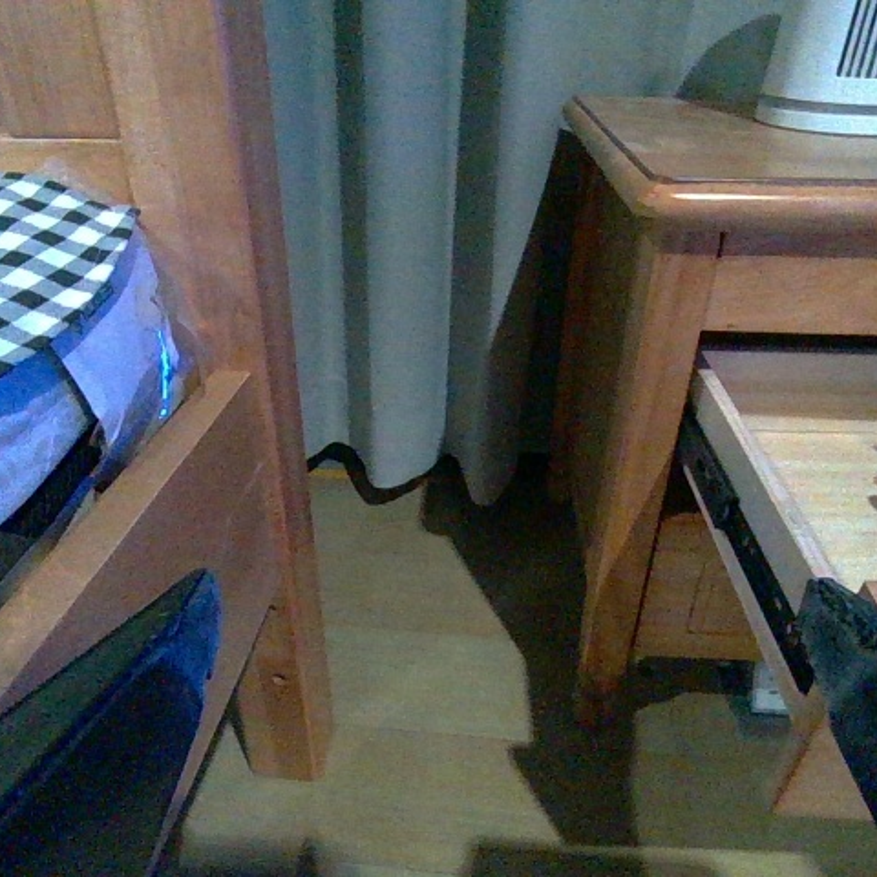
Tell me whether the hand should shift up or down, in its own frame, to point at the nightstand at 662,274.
down
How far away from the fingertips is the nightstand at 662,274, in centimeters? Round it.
36 centimeters
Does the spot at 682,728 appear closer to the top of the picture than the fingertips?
no
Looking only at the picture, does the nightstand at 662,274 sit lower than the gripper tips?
no
